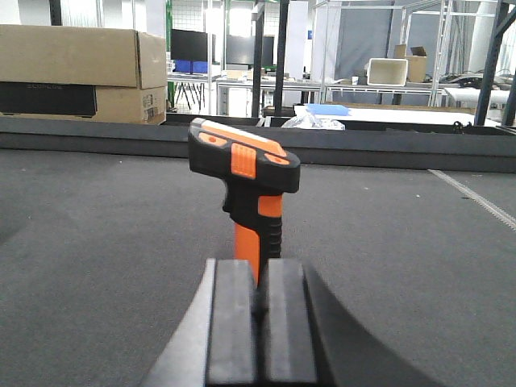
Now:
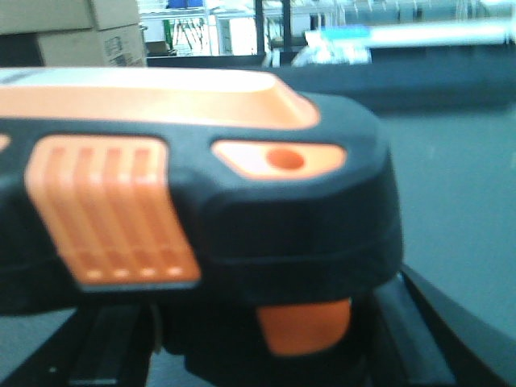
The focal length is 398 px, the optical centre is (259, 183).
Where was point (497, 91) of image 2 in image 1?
[420, 156]
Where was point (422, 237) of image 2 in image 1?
[345, 227]
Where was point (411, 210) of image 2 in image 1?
[343, 216]
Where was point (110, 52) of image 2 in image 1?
[145, 105]
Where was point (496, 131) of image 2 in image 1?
[414, 181]
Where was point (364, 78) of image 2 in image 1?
[328, 139]
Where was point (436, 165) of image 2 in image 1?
[367, 196]
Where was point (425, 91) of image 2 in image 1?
[370, 151]
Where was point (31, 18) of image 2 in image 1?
[93, 75]
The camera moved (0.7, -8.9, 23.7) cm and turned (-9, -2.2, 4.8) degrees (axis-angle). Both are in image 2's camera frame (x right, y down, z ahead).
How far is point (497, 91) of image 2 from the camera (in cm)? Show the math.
In image 1: (420, 156)
Lens distortion: small
With the camera's turn undone = (420, 156) rotated by (9, 2.2, -4.8) degrees = (437, 76)
Parallax in x = 437 - 497 = -60 px
Pixels from centre = 437 - 259 = 178 px
Depth = (focal length * move right - pixels from centre * move ahead) / parallax = (398 * 0.7 - 178 * 23.7) / (-60) = (278.6 - 4218.6) / (-60) = -3940 / (-60) = 65.7 cm
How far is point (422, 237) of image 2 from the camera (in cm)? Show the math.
In image 1: (345, 227)
Lens distortion: small
With the camera's turn undone = (345, 227) rotated by (9, 2.2, -4.8) degrees = (362, 156)
Parallax in y = 156 - 237 = -81 px
Pixels from centre = 156 - 183 = -27 px
Depth = (focal length * move down - pixels from centre * move ahead) / parallax = (398 * (-8.9) - (-27) * 23.7) / (-81) = (-3542.2 - (-639.9)) / (-81) = -2902.3 / (-81) = 35.8 cm
